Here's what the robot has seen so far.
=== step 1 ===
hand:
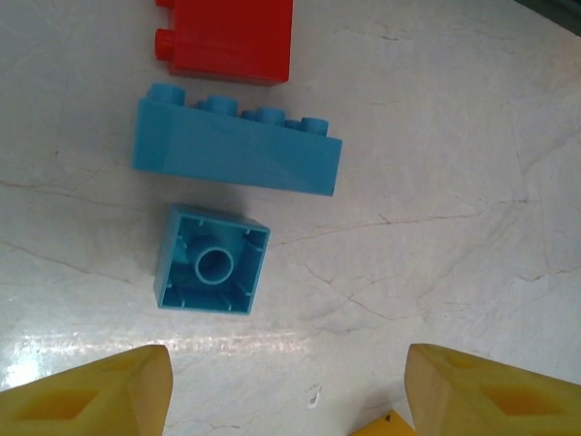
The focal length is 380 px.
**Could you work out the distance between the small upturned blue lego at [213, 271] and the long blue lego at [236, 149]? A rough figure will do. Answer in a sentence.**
As the crow flies, the small upturned blue lego at [213, 271] to the long blue lego at [236, 149] is 4 centimetres.

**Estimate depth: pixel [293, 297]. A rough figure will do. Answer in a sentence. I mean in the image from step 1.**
The estimated depth of pixel [293, 297] from the camera is 17 centimetres.

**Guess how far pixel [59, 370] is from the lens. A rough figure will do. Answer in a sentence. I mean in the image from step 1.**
The picture puts pixel [59, 370] at a depth of 13 centimetres.

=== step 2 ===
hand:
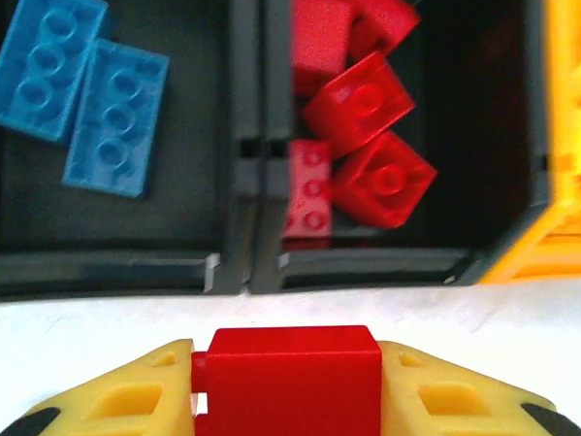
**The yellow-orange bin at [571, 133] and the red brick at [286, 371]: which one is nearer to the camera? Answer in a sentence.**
Between the yellow-orange bin at [571, 133] and the red brick at [286, 371], the one closer to the camera is the red brick.

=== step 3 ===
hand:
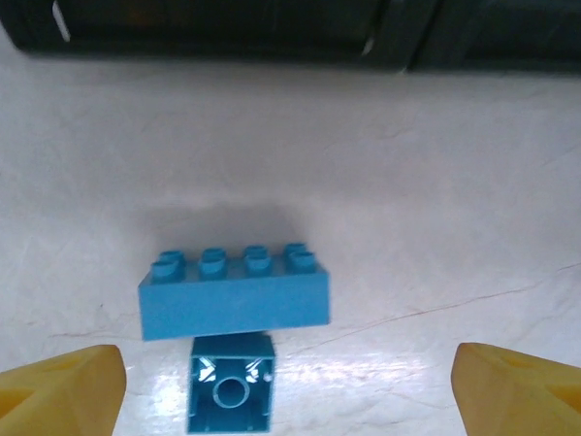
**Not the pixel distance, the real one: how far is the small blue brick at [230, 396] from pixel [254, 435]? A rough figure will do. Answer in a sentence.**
Taking depth into account, the small blue brick at [230, 396] and pixel [254, 435] are 4 centimetres apart.

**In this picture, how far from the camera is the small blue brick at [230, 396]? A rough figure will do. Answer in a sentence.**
The small blue brick at [230, 396] has a depth from the camera of 14 centimetres.

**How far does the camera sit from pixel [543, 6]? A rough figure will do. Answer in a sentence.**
The distance from the camera to pixel [543, 6] is 12 centimetres.

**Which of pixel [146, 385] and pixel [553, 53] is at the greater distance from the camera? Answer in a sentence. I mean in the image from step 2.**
In terms of distance to the camera, between pixel [146, 385] and pixel [553, 53] the larger belongs to pixel [553, 53].

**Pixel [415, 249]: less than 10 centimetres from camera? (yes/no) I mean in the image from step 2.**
no

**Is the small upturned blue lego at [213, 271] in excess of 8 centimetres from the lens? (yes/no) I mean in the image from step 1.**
yes

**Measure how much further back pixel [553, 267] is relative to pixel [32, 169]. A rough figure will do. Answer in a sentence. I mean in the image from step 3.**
Pixel [553, 267] sits deeper in the scene than pixel [32, 169], by 4 centimetres.

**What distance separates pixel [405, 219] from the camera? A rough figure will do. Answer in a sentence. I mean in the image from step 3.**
The distance between the lens and pixel [405, 219] is 17 centimetres.

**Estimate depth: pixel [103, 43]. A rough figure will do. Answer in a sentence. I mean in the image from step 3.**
The z-distance from the camera to pixel [103, 43] is 11 centimetres.

